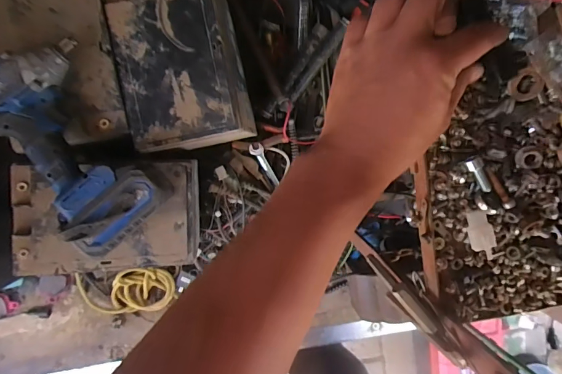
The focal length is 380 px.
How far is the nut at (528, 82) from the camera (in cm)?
27.8
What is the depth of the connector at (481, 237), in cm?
29.0
